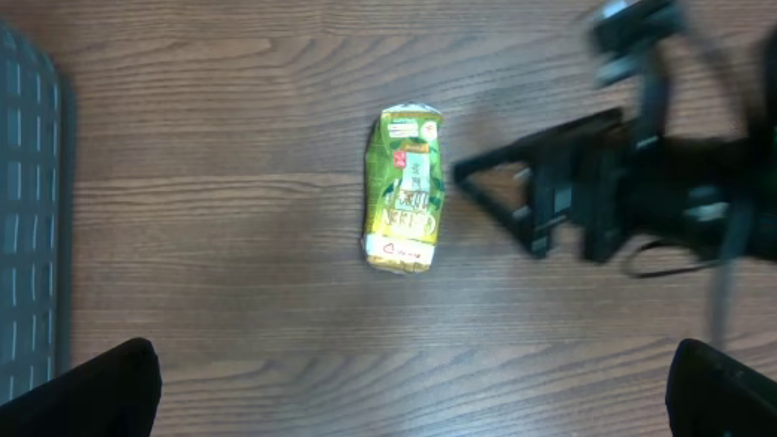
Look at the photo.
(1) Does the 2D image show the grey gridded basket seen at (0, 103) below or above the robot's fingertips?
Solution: above
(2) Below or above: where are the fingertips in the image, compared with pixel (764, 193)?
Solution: below
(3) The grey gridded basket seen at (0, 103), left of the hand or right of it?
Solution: left
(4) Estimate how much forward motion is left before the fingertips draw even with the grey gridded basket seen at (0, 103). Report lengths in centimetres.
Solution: 25.1cm
